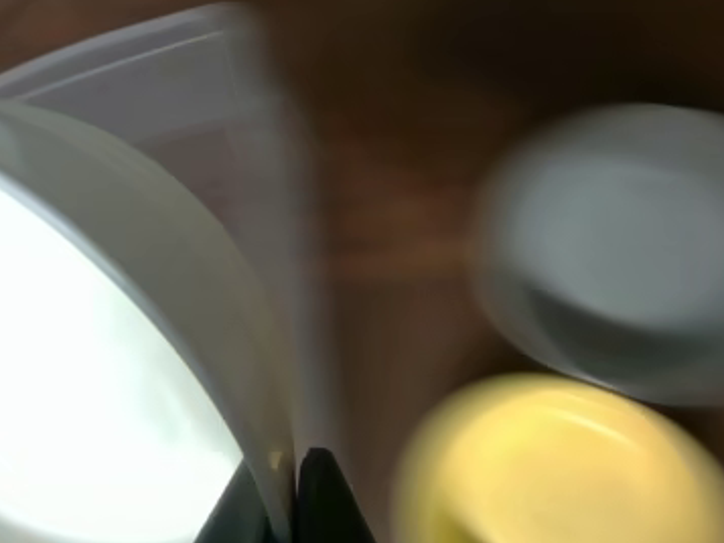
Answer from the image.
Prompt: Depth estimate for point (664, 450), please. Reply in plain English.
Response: It's about 12.0 inches away.

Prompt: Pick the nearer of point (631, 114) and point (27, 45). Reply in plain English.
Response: Point (631, 114), it seems.

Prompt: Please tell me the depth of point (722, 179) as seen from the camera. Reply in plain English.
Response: Point (722, 179) sits about 12.3 inches away.

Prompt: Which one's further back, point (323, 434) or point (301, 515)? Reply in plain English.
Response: Point (323, 434) is the farther one.

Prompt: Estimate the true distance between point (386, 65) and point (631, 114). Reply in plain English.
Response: It's about 5.0 inches.

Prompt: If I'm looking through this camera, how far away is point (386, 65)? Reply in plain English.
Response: Depth: 14.4 inches.

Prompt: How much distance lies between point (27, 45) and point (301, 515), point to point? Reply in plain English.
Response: Approximately 18.8 inches.

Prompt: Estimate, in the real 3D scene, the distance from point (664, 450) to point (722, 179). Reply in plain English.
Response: Around 4.9 inches, point to point.

